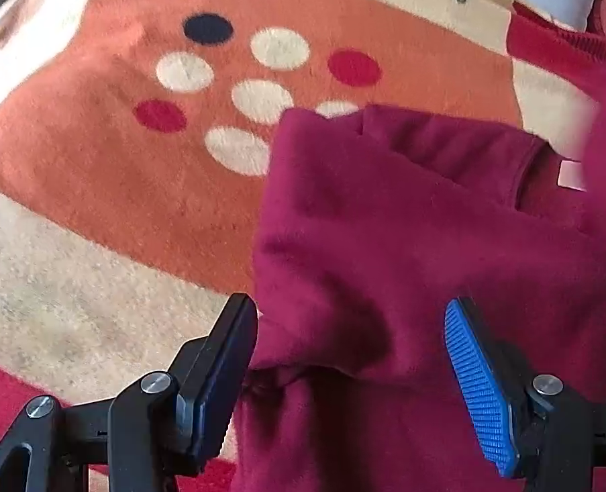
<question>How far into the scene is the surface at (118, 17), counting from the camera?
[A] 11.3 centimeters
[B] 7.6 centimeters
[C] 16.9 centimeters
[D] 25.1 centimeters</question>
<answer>D</answer>
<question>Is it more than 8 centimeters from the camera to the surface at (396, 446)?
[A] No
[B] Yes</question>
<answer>B</answer>
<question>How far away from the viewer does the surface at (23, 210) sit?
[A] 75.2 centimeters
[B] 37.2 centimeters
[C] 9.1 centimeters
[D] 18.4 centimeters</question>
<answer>D</answer>
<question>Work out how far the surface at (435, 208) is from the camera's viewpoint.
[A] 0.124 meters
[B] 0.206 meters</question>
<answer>B</answer>
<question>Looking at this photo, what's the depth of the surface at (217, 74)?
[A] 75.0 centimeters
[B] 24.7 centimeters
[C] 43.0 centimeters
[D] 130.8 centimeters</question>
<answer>B</answer>
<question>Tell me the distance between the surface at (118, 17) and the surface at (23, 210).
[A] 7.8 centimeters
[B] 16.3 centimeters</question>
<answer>B</answer>
